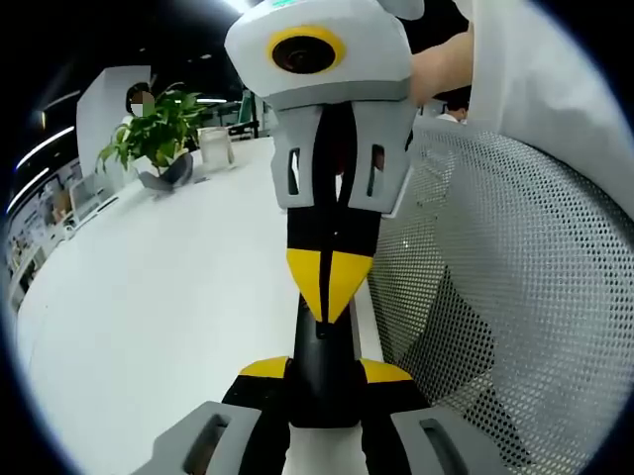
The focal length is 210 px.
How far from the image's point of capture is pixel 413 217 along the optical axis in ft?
0.673

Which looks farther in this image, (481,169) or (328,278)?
(481,169)

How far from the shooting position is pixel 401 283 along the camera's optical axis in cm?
19.7

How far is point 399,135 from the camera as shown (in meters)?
0.079

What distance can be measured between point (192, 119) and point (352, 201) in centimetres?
64.2

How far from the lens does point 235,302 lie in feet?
0.541

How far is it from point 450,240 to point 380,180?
11.2cm

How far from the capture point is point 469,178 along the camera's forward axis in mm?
146

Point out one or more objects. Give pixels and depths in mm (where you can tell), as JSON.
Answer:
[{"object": "white bench", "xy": [148, 297]}, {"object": "slim black remote", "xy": [322, 341], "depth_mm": 108}]

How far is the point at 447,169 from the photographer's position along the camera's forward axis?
17.0cm

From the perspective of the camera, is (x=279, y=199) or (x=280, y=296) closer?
(x=279, y=199)

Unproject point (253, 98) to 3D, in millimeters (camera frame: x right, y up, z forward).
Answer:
(-611, 1280, 1258)

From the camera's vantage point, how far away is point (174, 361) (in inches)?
4.44

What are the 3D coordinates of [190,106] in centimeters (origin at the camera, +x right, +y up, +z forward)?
(-40.9, 44.6, 39.8)

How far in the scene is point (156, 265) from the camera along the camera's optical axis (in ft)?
0.652

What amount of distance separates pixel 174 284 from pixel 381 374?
210 mm

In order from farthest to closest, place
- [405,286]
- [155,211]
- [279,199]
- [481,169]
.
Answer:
[155,211]
[405,286]
[481,169]
[279,199]

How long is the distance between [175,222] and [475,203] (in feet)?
1.352
